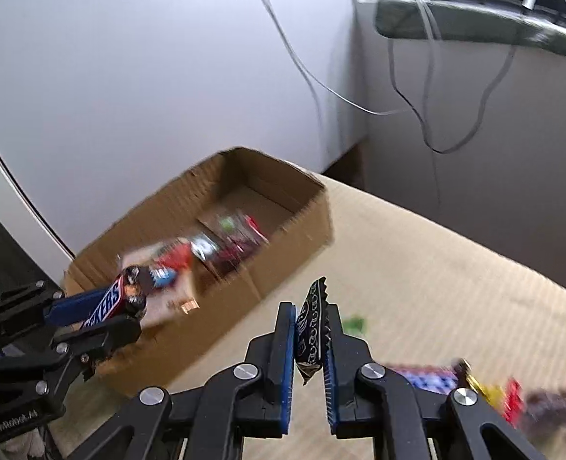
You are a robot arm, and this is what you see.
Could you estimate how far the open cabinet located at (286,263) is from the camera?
I don't see any open cabinet in this image.
